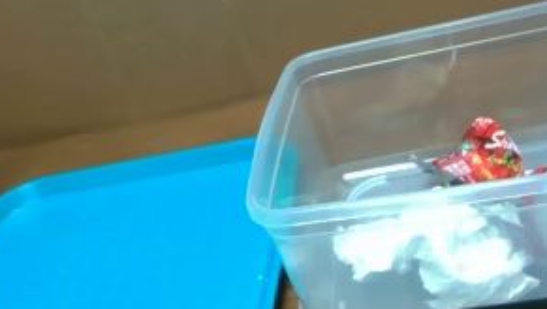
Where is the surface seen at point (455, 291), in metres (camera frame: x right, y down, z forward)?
(0.088, 0.065, 0.299)

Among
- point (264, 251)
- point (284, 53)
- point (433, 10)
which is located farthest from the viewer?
point (284, 53)

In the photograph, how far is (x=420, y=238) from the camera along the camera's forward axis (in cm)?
26.8

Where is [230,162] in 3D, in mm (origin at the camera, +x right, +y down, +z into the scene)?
(-38, 7, 535)

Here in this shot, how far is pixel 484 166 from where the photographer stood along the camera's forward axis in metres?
0.397

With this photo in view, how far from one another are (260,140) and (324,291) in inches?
3.43

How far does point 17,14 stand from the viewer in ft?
2.098

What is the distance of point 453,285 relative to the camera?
0.297m

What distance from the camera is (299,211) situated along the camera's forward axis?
0.267 m

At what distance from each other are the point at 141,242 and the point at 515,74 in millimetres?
297

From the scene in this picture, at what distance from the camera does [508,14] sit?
385mm

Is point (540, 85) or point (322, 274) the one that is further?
point (540, 85)

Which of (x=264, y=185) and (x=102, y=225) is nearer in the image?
(x=264, y=185)

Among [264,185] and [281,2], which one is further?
[281,2]

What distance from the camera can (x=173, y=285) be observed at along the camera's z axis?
415 mm

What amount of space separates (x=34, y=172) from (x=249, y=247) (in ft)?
1.074

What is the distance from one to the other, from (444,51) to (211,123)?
0.950 ft

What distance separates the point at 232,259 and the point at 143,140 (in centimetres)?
25.8

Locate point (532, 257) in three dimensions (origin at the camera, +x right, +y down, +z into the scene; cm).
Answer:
(11.3, 4.4, 26.9)

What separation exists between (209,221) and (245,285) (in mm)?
86

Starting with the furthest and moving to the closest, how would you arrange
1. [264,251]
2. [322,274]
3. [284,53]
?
[284,53], [264,251], [322,274]

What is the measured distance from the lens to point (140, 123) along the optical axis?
68.7 centimetres

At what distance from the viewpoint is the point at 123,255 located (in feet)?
1.524
